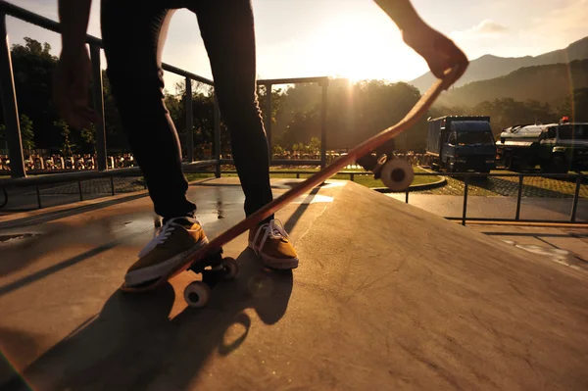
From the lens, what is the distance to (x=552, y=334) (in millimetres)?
1240

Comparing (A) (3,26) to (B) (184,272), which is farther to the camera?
(A) (3,26)

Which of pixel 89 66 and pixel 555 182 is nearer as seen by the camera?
pixel 89 66

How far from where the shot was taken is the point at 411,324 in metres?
1.13

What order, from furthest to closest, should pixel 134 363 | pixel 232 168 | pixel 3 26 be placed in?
pixel 232 168 > pixel 3 26 > pixel 134 363

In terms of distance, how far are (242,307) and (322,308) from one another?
28 cm

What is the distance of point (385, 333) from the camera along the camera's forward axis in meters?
1.05

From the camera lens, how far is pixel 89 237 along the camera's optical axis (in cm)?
184

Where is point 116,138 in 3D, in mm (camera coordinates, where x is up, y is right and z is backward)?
(6915, -21639, -39906)

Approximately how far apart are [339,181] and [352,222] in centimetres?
221

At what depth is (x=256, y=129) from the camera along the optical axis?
1.46m

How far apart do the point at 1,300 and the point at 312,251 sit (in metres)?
1.23

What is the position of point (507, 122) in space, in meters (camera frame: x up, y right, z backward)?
(16.29, 47.23, -72.69)

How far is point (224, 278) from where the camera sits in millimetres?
1288

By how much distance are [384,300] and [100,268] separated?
1.19m

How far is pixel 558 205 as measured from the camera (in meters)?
9.77

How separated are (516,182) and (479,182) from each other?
234 centimetres

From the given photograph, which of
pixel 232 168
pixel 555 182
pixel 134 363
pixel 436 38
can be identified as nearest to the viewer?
pixel 134 363

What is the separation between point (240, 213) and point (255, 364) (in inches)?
67.1

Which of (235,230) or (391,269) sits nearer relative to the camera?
(235,230)

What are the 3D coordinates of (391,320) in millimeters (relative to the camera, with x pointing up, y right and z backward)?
(-432, 336, -1129)

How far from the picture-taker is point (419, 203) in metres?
9.93

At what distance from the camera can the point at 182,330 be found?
99 cm
